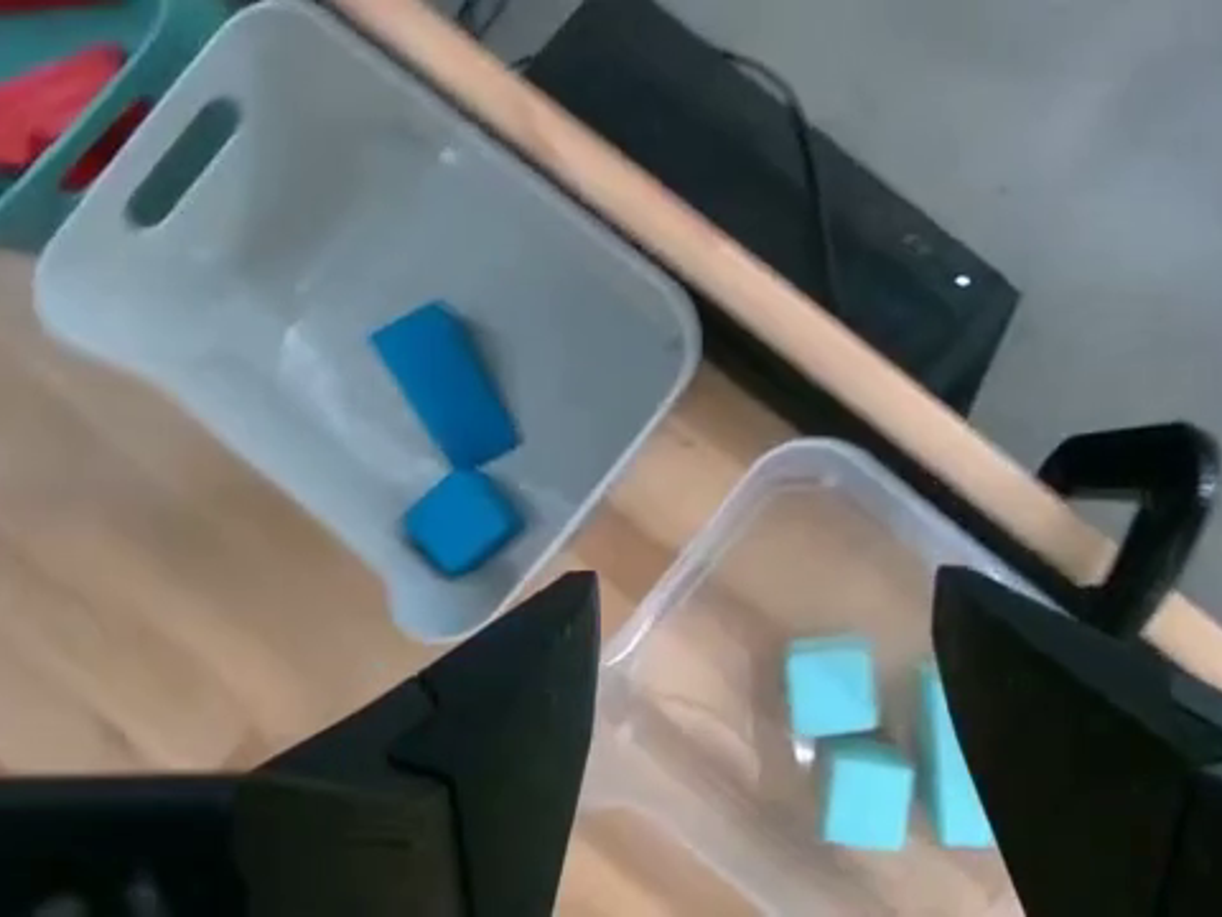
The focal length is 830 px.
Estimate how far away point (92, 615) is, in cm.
34.7
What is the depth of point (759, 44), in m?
1.204
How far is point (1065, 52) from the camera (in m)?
1.193
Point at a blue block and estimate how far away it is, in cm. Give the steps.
Position in the image: (423, 345)
Edge pixels: (407, 317), (495, 458)
Span in pixels = √((495 − 407)² + (458 − 317)²) = 166 px
Real span ≈ 6.4 cm
Distance from the camera = focal length × real span / span in pixels = 830 × 6.4 / 166 = 32.0 cm
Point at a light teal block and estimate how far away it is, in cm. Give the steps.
Position in the image: (826, 663)
Edge pixels: (825, 638), (836, 735)
Span in pixels = √((836 − 825)² + (735 − 638)²) = 98 px
Real span ≈ 3.5 cm
Distance from the camera = focal length × real span / span in pixels = 830 × 3.5 / 98 = 29.6 cm
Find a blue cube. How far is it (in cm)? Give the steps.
Position in the image: (866, 765)
Edge pixels: (868, 739), (868, 849)
Span in pixels = 849 − 739 = 110 px
Real span ≈ 3.8 cm
Distance from the camera = focal length × real span / span in pixels = 830 × 3.8 / 110 = 28.7 cm
